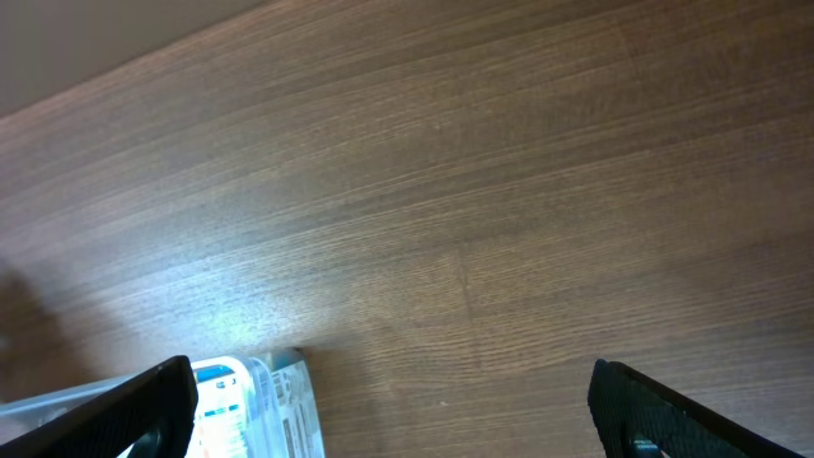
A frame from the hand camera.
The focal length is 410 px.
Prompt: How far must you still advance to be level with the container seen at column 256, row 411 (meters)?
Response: Approx. 0.124 meters.

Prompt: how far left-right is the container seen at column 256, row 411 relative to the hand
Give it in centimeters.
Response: Estimate: 9.8 centimeters left.

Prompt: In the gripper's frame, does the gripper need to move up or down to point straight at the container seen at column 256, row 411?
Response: Shift down.

